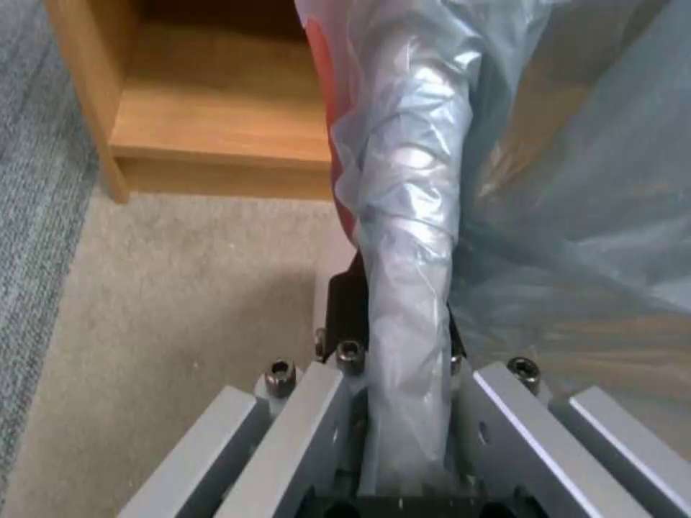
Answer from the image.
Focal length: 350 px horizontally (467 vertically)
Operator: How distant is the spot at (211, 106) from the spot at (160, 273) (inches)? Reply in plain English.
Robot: The spot at (160, 273) and the spot at (211, 106) are 6.4 in apart.
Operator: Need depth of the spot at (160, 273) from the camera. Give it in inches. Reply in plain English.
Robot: The spot at (160, 273) appears at a camera distance of 15.6 in.
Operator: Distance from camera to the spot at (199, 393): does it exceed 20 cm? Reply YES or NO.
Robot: YES
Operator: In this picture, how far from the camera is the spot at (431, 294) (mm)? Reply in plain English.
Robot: From the lens, the spot at (431, 294) is about 93 mm away.
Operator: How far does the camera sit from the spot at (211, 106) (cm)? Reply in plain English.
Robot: The range from the camera to the spot at (211, 106) is 43.1 cm.
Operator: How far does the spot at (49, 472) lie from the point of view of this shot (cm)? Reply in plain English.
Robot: The z-distance from the camera to the spot at (49, 472) is 29.8 cm.
